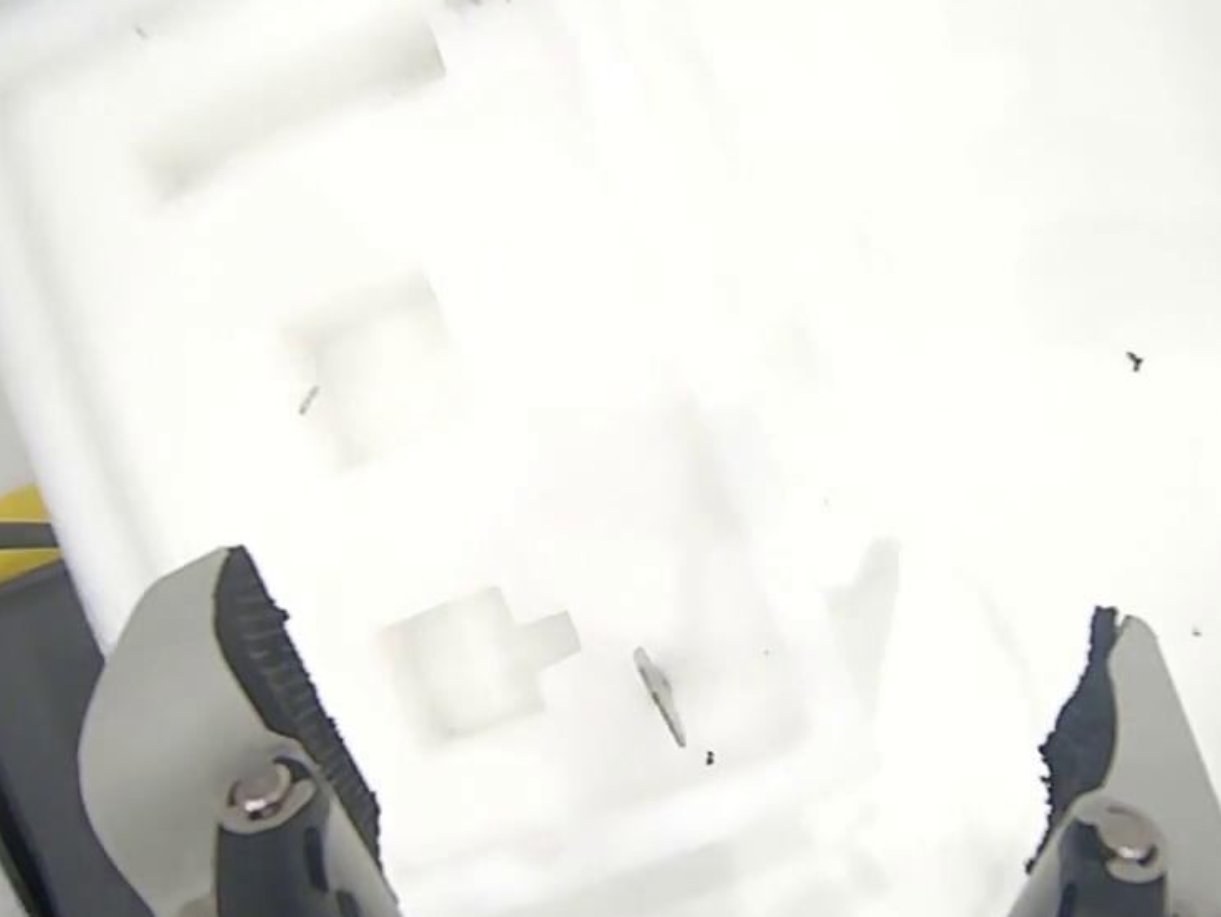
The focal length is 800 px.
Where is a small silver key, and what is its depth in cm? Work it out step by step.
Pixel: (660, 697)
Opposite edges: (638, 648), (687, 742)
Apparent size = √((687 − 638)² + (742 − 648)²) = 106 px
Real size ≈ 2.9 cm
Depth = focal length × real size / apparent size = 800 × 2.9 / 106 = 21.9 cm
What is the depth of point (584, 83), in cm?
20.7
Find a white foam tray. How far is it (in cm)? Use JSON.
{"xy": [227, 91], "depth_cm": 21.5}
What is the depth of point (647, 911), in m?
0.264
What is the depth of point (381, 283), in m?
0.217
